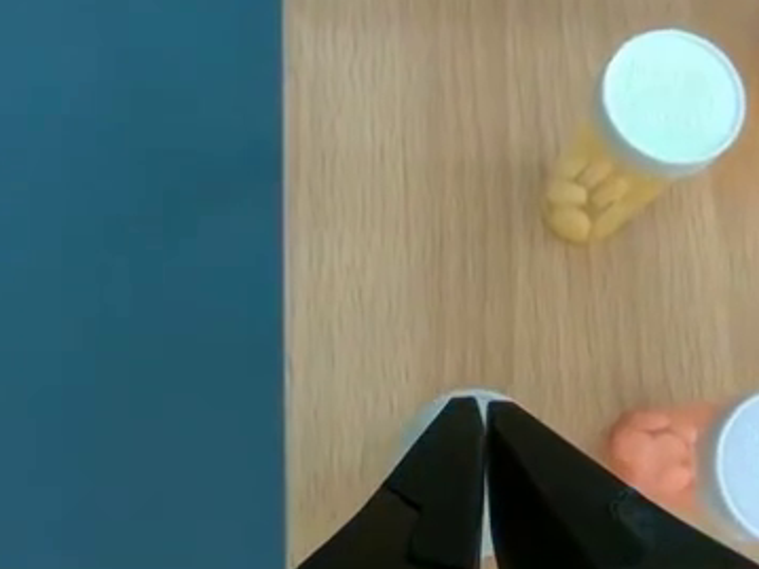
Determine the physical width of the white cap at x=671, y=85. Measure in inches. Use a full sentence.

The span of the white cap at x=671, y=85 from edge to edge is 1.0 in.

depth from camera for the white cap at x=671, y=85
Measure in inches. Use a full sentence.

The white cap at x=671, y=85 has a depth from the camera of 4.9 in.

